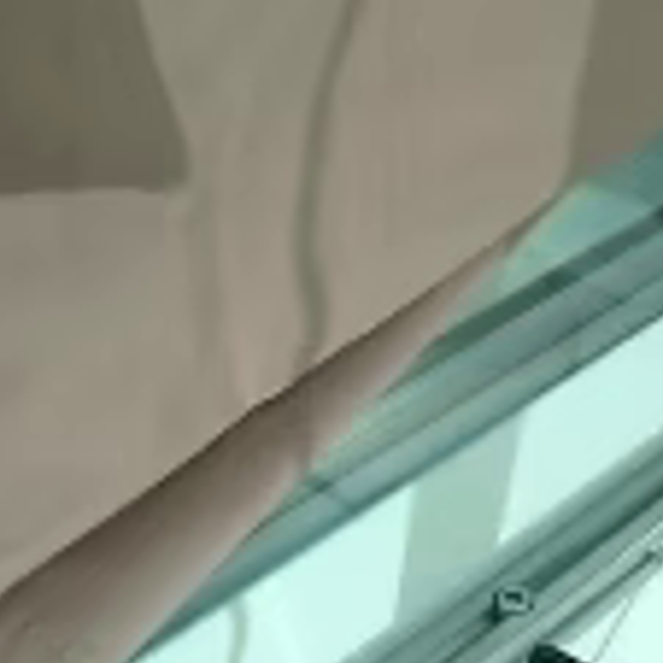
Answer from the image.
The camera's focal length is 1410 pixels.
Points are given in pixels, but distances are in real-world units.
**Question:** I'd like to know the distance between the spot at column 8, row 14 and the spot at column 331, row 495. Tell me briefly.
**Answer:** Roughly 149 mm.

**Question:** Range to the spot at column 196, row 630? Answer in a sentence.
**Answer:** It's roughly 294 mm from the lens.

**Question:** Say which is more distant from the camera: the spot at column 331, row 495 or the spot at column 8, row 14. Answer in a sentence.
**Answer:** The more distant is the spot at column 331, row 495.

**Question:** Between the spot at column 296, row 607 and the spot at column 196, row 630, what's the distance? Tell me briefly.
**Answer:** Just about 32 mm.

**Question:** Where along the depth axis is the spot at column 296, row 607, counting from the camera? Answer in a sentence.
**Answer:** I'd estimate 318 mm.

